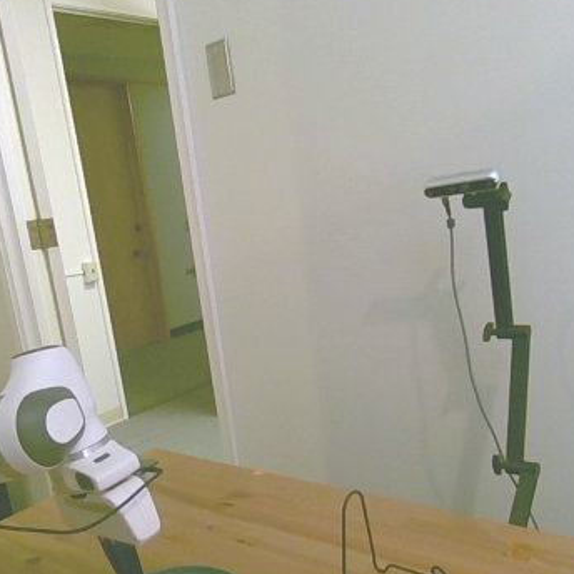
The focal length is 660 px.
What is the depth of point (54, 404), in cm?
72.4
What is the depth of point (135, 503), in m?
0.778
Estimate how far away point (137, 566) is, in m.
0.868
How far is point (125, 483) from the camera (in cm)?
78.5
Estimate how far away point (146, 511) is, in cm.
78.4
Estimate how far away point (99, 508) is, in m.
0.826
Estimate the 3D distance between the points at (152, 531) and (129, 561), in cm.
9.8
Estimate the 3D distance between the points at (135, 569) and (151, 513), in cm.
12.4
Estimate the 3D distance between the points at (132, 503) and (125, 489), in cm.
1.8
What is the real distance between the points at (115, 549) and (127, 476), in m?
0.129
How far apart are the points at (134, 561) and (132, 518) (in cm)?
12.0
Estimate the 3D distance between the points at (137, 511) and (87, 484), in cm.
6.7
